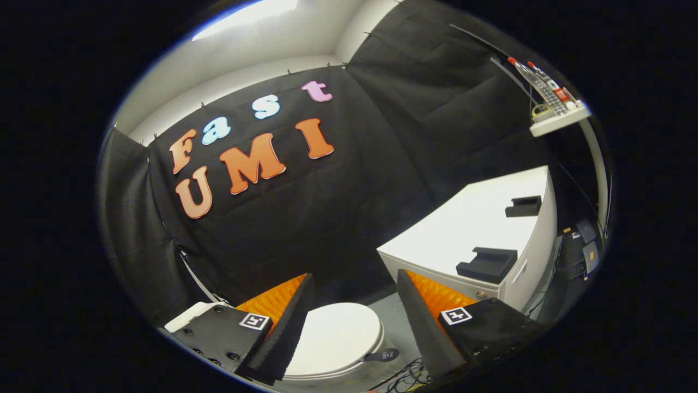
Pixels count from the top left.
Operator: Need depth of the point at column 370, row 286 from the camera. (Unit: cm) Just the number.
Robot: 124.6
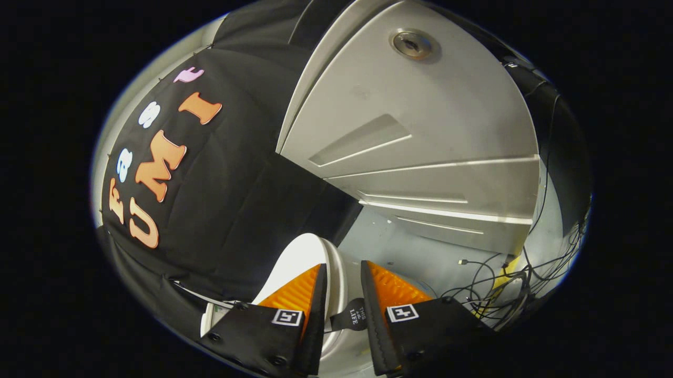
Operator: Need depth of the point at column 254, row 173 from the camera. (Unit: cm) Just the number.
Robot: 75.8
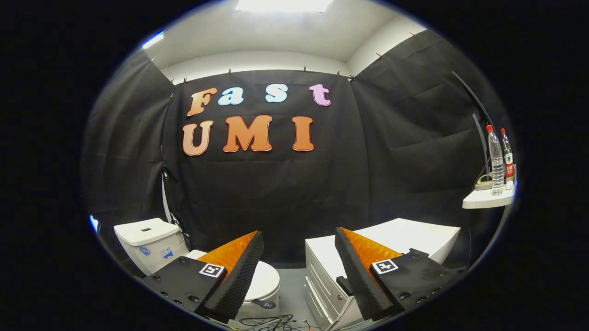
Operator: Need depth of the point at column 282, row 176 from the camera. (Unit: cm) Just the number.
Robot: 119.9
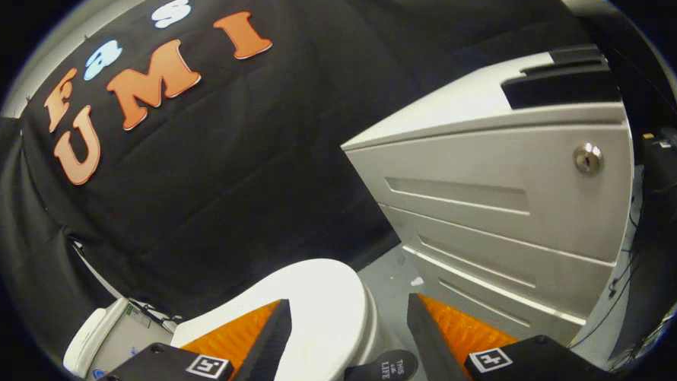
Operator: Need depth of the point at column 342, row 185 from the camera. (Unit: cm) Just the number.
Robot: 119.8
